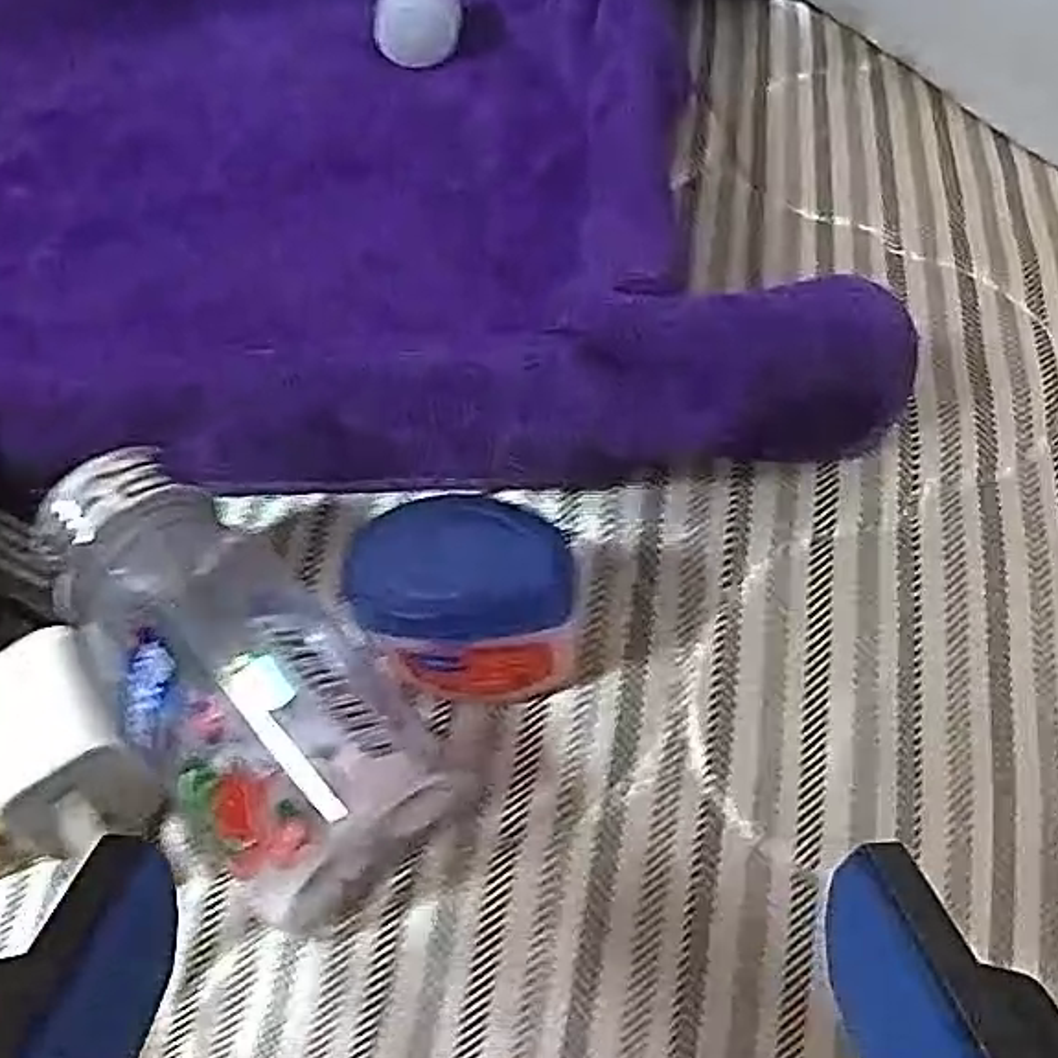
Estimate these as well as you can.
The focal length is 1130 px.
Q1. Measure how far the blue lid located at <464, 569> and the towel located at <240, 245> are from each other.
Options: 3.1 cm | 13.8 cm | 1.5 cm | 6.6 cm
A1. 13.8 cm

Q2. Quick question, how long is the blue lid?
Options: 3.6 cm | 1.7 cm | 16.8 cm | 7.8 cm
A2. 3.6 cm

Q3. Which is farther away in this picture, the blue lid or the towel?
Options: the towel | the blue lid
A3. the towel

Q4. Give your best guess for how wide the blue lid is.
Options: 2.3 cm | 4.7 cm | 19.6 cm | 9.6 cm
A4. 2.3 cm

